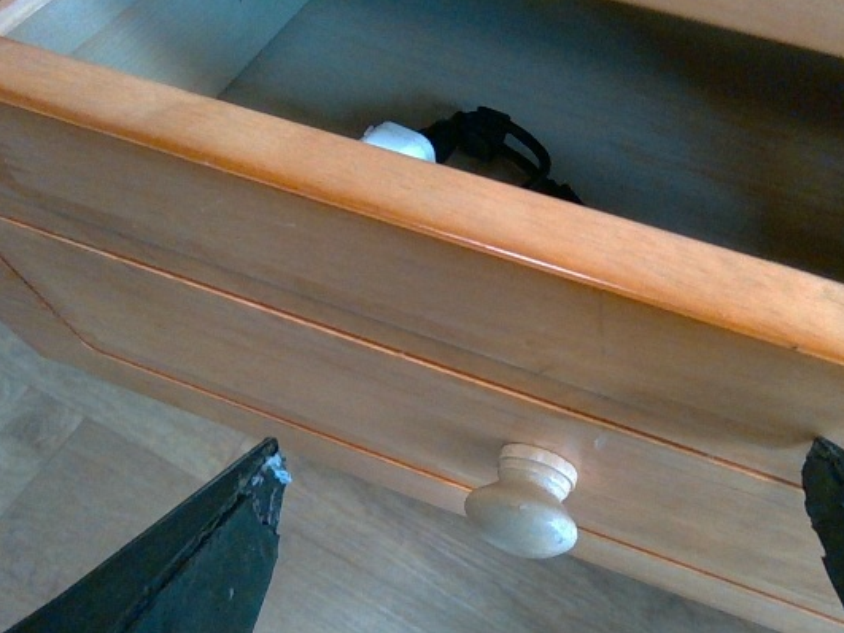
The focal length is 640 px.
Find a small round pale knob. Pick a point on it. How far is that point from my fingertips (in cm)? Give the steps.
Where the fingertips would meet: at (531, 453), depth ≈ 10.0 cm
Small round pale knob: at (518, 514), depth ≈ 12.4 cm
Ahead = object depth - fingertip depth = 12.4 - 10.0 = 2.4 cm
Right of the fingertips ≈ -0.1 cm
Down from the fingertips ≈ 1.7 cm
Distance = √(ahead² + right² + down²) = √(2.4² + (-0.1)² + 1.7²) = 2.9 cm
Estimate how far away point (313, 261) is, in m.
0.102
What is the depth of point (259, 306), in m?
0.126
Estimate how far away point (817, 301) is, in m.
0.084
